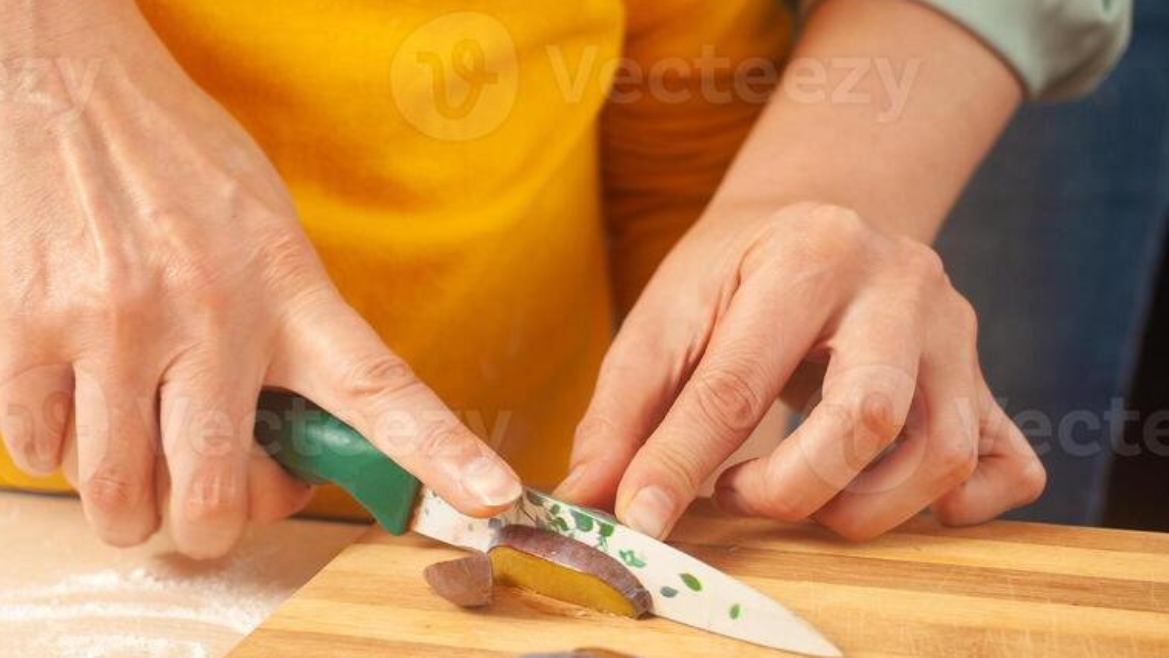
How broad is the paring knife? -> 0.020 metres.
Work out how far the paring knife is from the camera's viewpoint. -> 0.659 metres.
